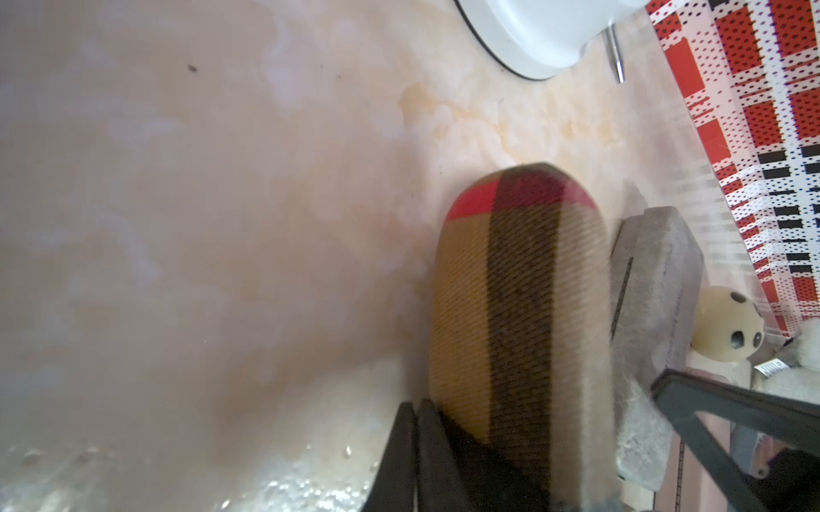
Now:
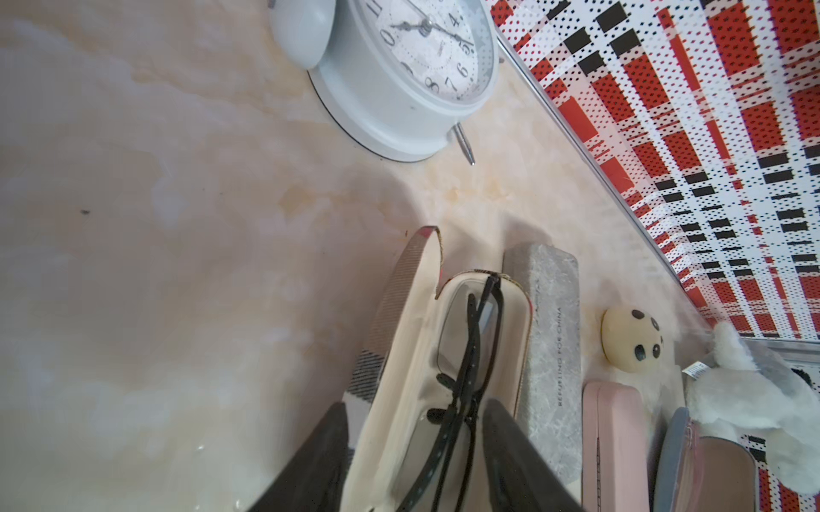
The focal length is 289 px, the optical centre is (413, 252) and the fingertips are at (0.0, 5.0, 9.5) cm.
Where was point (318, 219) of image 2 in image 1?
[437, 130]
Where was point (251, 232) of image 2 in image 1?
[368, 133]
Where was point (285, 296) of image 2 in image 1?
[400, 216]
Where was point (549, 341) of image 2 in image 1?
[669, 314]
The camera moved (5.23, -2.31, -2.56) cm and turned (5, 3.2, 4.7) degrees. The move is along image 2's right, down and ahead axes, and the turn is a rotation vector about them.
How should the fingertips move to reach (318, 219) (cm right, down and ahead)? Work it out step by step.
Match in image 1: (437, 130)
Lens distortion: small
With the camera's turn undone = (437, 130) rotated by (-5, -3.2, -4.7) degrees = (412, 158)
Disparity in x = 412 - 318 = 94 px
Pixels from centre = 412 - 413 = -1 px
Depth = (focal length · move right - pixels from centre · move ahead) / disparity = (289 · 5.23 - (-1) · (-2.56)) / 94 = (1511.47 - 2.56) / 94 = 1508.91 / 94 = 16.1 cm
Right of the camera = (x - centre x) · depth / focal length = (318 - 413) · 16.1 / 289 = -5.3 cm
Down from the camera = (y - centre y) · depth / focal length = (219 - 252) · 16.1 / 289 = -1.8 cm
From the fingertips = (right, down, depth) - fingertips = (-5.3, -1.8, 16.1) - (0.0, 5.0, 9.5) = (-5.3, -6.8, 6.6) cm
Between the fingers? no
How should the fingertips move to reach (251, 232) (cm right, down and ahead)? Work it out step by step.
Match in image 1: (368, 133)
Lens distortion: small
With the camera's turn undone = (368, 133) rotated by (-5, -3.2, -4.7) degrees = (345, 165)
Disparity in x = 345 - 251 = 94 px
Pixels from centre = 345 - 413 = -68 px
Depth = (focal length · move right - pixels from centre · move ahead) / disparity = (289 · 5.23 - (-68) · (-2.56)) / 94 = (1511.47 - 174.08) / 94 = 1337.39 / 94 = 14.2 cm
Right of the camera = (x - centre x) · depth / focal length = (251 - 413) · 14.2 / 289 = -8.0 cm
Down from the camera = (y - centre y) · depth / focal length = (232 - 252) · 14.2 / 289 = -1.0 cm
From the fingertips = (right, down, depth) - fingertips = (-8.0, -1.0, 14.2) - (0.0, 5.0, 9.5) = (-8.0, -6.0, 4.7) cm
Between the fingers? no
